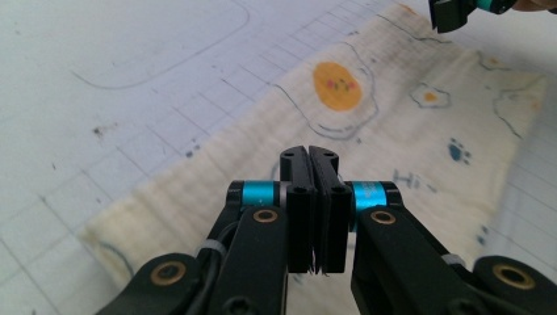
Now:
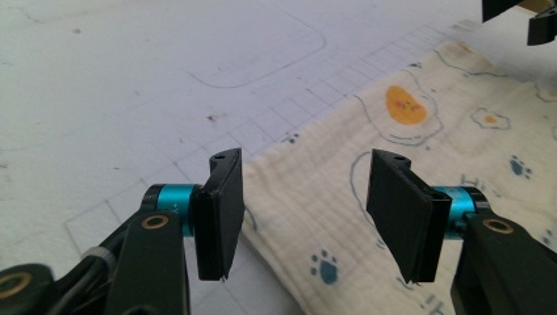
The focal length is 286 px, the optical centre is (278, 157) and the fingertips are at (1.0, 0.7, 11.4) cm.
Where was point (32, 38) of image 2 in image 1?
out of view
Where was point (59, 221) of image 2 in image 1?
out of view
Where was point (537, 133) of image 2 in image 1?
[478, 108]
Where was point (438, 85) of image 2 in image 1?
[379, 54]
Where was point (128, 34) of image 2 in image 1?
out of view
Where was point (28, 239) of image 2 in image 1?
out of view
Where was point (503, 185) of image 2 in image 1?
[439, 177]
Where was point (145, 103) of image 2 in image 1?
[8, 119]
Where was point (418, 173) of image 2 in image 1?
[345, 174]
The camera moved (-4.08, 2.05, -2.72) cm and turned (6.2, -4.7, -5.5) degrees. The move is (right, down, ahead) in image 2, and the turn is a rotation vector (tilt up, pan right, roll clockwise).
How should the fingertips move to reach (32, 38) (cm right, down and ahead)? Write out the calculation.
Same point in image 1: out of view, so can't triangulate
Depth ≈ 22.4 cm
Right of the camera ≈ -19.5 cm
Down from the camera ≈ -9.4 cm
From the fingertips = (right, down, depth) − fingertips = (-19.5, -9.4, 22.4) − (1.0, 0.7, 11.4) = (-20.5, -10.1, 11.0) cm
Between the fingers? no
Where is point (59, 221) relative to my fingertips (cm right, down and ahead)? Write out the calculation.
Same point in image 1: out of view, so can't triangulate
Depth ≈ 13.6 cm
Right of the camera = (x − centre x) × depth ÷ focal length = (59 − 278) × 13.6 ÷ 286 = -10.4 cm
Down from the camera = (y − centre y) × depth ÷ focal length = (221 − 157) × 13.6 ÷ 286 = 3.0 cm
From the fingertips = (right, down, depth) − fingertips = (-10.4, 3.0, 13.6) − (1.0, 0.7, 11.4) = (-11.4, 2.3, 2.2) cm
Between the fingers? no
